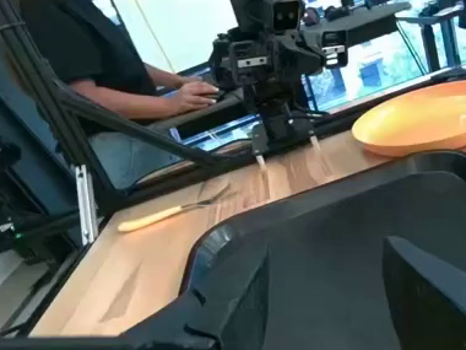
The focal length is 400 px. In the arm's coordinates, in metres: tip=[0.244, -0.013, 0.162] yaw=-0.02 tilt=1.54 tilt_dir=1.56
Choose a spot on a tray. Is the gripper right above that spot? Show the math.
Tray: pixel (434, 198)
Where the gripper would land: below the picture
Error right in the picture ~ 0.101 m
Error up in the picture ~ 0.317 m
Picture right, in the arm's axes = (cos(yaw), sin(yaw)) = (cos(-0.02), sin(-0.02)) = (1.000, -0.020)
Picture up, in the arm's axes = (-sin(yaw), cos(yaw)) = (0.020, 1.000)
Move = error right * picture right + error up * picture up = 0.101 * (1.000, -0.020) + 0.317 * (0.020, 1.000) = (0.107, 0.315) m
Goal = tip + move = (0.244, -0.013) + (0.107, 0.315) = (0.351, 0.302) m
Length of the move = sqrt(0.107**2 + 0.315**2) = 0.333 m
Lined up (within 0.02 m)? 0.333 >= 0.02, so no
